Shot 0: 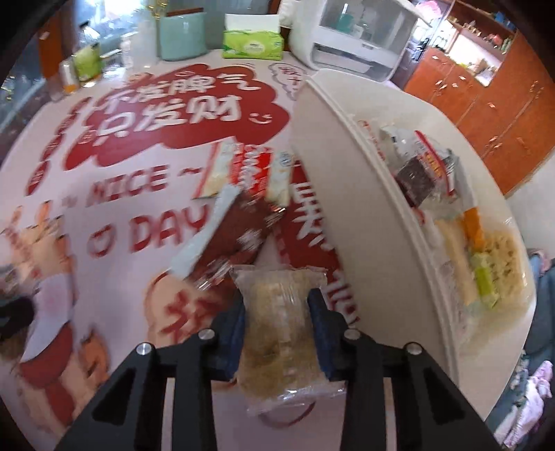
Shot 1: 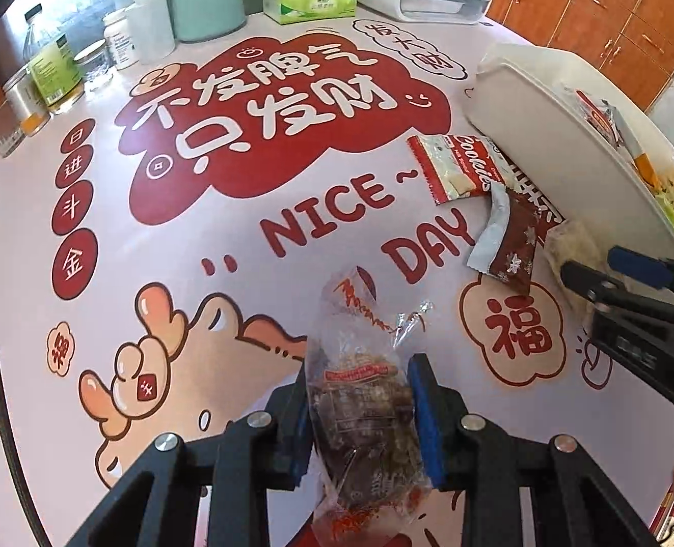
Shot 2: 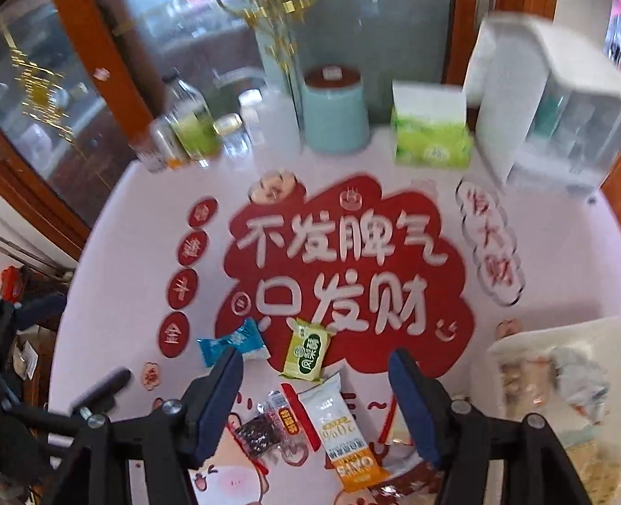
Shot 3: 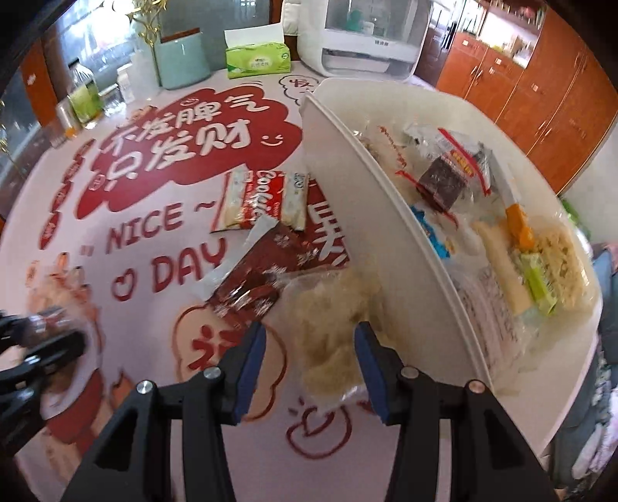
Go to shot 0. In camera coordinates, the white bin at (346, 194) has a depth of 13.5 centimeters.
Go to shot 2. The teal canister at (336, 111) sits 38.1 centimeters from the camera.
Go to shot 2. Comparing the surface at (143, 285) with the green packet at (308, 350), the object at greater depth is the surface at (143, 285).
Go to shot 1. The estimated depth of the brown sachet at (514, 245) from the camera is 18.9 centimeters.
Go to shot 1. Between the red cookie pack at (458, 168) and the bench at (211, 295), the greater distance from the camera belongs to the red cookie pack.
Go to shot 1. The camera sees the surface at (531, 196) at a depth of 22.9 centimeters.
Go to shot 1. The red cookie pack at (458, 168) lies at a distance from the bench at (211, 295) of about 19.4 centimeters.
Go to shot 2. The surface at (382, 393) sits 26.2 centimeters from the camera.
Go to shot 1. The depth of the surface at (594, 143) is 15.4 centimeters.
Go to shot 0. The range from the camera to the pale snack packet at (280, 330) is 10.5 centimeters.
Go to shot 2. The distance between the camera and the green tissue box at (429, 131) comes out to 37.4 centimeters.
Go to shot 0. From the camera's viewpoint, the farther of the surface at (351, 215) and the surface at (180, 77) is the surface at (180, 77).
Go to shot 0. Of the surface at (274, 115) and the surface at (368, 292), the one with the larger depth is the surface at (274, 115).
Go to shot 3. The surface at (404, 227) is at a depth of 10.1 centimeters.
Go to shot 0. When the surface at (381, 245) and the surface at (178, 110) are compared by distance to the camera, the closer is the surface at (381, 245).
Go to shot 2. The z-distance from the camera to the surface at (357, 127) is 41.6 centimeters.
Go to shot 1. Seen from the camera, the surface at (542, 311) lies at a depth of 18.2 centimeters.
